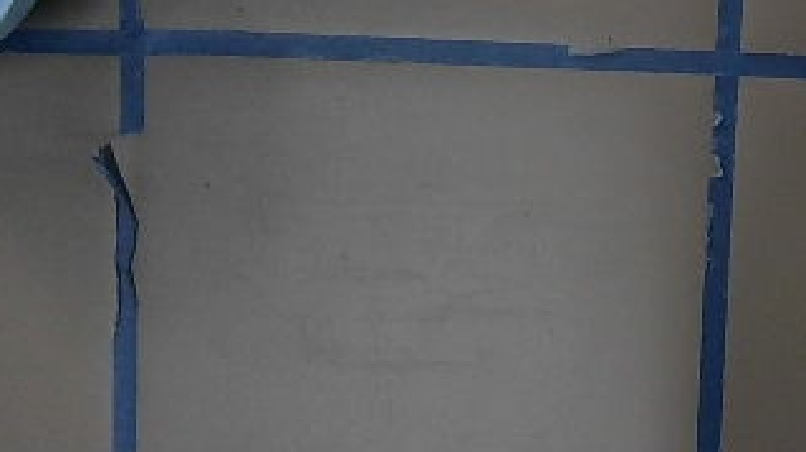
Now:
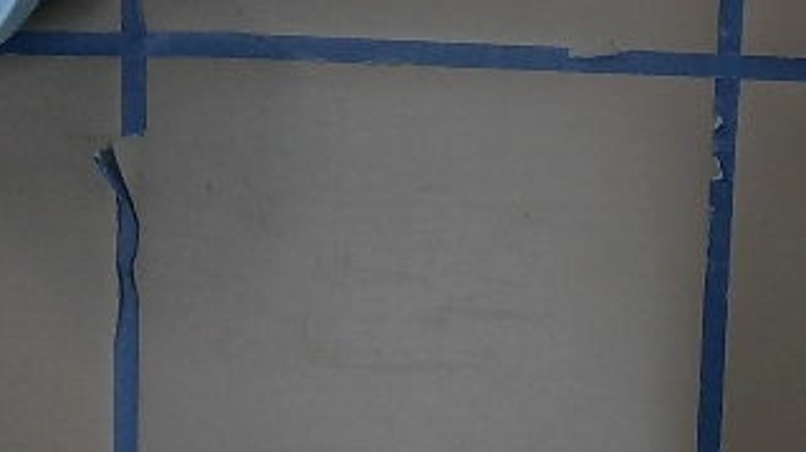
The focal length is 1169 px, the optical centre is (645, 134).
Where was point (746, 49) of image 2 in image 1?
[746, 46]
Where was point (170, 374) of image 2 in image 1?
[169, 373]
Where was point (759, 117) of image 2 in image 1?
[759, 114]
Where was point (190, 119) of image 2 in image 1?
[189, 117]
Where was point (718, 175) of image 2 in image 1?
[718, 173]
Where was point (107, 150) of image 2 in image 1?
[105, 148]
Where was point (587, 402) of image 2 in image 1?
[587, 400]
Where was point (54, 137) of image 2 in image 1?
[52, 135]
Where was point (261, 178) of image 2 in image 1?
[260, 176]
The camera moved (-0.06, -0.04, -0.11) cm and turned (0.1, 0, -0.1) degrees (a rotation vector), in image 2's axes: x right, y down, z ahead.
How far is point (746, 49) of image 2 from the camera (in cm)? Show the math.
Match in image 1: (746, 46)
Lens distortion: small
With the camera's turn undone = (746, 46) rotated by (-0.1, 0, 0.1) degrees = (746, 48)
Parallax in y = 48 - 49 = -1 px, too small to triangulate
Estimated depth ≈ 47.6 cm
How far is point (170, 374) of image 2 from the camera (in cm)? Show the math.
Match in image 1: (169, 373)
Lens distortion: small
With the camera's turn undone = (169, 373) rotated by (-0.1, 0, 0.1) degrees = (168, 374)
Parallax in x = 168 - 170 = -2 px, too small to triangulate
Estimated depth ≈ 48.6 cm
